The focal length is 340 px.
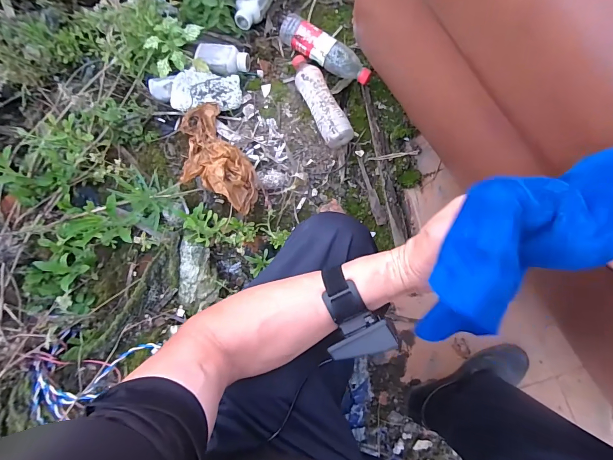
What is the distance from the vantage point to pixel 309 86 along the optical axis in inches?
29.55

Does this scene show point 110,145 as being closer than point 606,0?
No

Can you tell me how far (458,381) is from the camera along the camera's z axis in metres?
0.656

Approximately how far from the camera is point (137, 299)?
2.199ft

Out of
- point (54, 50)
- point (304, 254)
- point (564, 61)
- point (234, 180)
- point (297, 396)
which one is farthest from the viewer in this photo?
point (54, 50)

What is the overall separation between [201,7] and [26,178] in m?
0.538

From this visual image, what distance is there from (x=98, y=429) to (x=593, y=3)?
0.432 metres

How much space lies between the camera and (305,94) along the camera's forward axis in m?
0.758

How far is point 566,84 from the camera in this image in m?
0.291

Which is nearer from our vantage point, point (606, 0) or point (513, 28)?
point (606, 0)

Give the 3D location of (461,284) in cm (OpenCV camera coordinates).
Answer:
(12.2, 4.3, 26.3)

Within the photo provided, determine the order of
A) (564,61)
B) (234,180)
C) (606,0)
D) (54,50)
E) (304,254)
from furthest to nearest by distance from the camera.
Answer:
(54,50) → (234,180) → (304,254) → (564,61) → (606,0)

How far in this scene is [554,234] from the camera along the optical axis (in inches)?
9.91

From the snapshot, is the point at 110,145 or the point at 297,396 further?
the point at 110,145

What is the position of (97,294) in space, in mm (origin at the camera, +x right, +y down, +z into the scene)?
(-460, 142, 737)

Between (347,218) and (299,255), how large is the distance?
82 millimetres

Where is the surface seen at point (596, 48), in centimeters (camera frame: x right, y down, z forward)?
(22.8, -14.3, 26.4)

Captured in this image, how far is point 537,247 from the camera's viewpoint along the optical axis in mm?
262

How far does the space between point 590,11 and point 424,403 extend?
66.0 centimetres

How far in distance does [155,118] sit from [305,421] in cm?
76.0

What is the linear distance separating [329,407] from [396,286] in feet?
0.703

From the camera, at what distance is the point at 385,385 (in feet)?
2.467

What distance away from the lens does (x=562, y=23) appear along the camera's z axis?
10.71 inches
